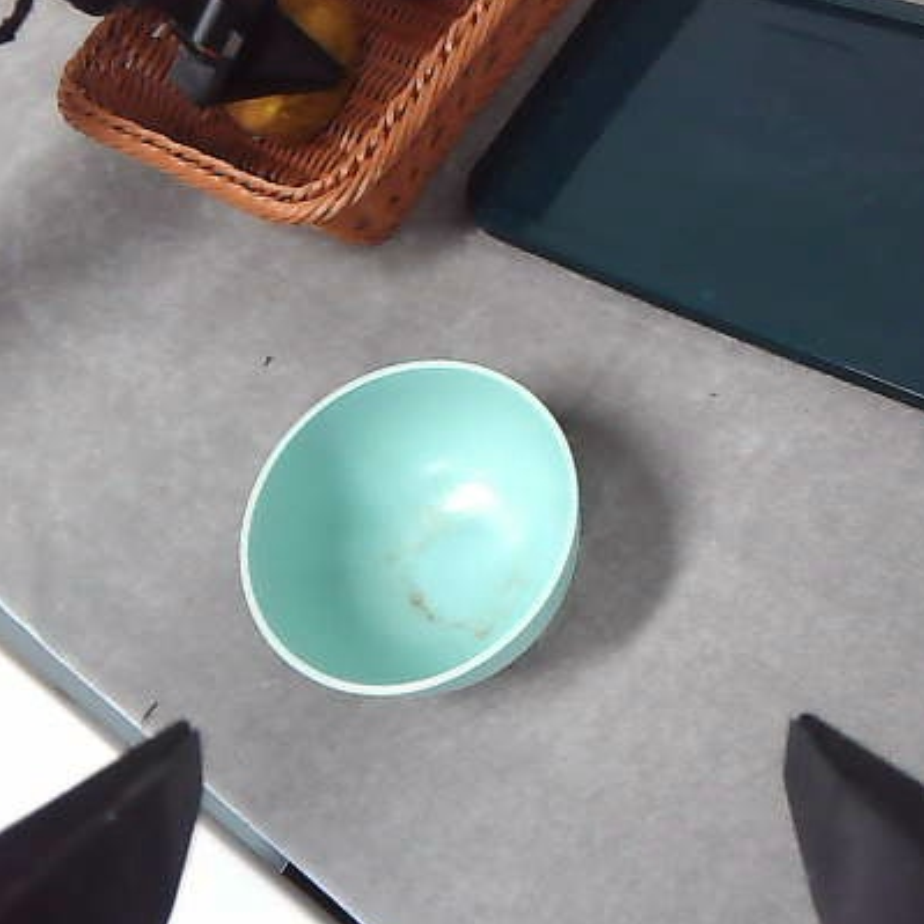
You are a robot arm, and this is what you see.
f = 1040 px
Question: If you faced the camera, which of your ears, left or right, would be farther from the yellow fruit at [302, 107]?
Answer: left

Question: If we cropped this photo down to only its right half, would the tray at [846, 184] still be in it?
Answer: yes

